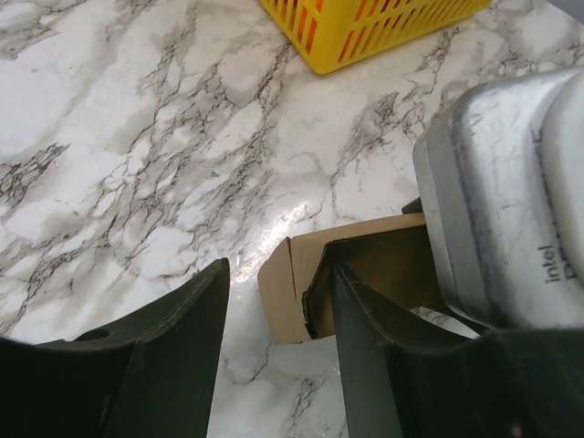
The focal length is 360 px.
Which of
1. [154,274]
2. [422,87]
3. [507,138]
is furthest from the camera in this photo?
[422,87]

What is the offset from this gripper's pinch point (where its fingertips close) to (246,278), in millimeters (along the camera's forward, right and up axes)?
(122, -30, -23)

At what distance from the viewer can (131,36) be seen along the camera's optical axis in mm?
334

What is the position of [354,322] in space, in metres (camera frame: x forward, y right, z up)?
(0.091, 0.015, -0.025)

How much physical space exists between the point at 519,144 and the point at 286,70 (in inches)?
13.01

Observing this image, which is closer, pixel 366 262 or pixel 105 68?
pixel 366 262

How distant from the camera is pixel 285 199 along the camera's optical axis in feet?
0.987

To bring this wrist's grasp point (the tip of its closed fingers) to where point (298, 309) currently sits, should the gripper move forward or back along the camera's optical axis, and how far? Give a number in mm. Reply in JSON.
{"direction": "forward", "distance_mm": 24}

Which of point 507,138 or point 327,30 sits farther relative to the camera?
point 327,30

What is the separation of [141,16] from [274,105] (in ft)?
0.519

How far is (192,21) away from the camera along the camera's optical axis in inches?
13.88

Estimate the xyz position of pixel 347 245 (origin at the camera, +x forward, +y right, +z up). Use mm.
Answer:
(176, 26, -11)

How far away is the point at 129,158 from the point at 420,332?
0.279 m

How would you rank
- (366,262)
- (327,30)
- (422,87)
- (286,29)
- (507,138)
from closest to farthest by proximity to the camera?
1. (507,138)
2. (366,262)
3. (327,30)
4. (286,29)
5. (422,87)

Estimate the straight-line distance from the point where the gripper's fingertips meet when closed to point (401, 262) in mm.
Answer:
73

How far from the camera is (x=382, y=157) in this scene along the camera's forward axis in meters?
0.334

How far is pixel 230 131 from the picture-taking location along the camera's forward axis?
315mm

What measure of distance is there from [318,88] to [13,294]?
0.302m

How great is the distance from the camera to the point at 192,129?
30.9 centimetres

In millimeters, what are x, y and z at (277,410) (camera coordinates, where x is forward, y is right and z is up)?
(243, -11, -128)

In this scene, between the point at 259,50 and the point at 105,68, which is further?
the point at 259,50

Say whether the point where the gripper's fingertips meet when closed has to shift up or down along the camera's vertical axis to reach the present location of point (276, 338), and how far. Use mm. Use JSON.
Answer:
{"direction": "down", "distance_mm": 57}

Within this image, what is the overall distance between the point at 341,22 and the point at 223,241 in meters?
0.198

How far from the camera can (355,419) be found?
0.092m

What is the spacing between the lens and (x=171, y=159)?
0.296 meters

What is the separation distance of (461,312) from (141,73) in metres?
0.341

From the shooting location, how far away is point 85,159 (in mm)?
283
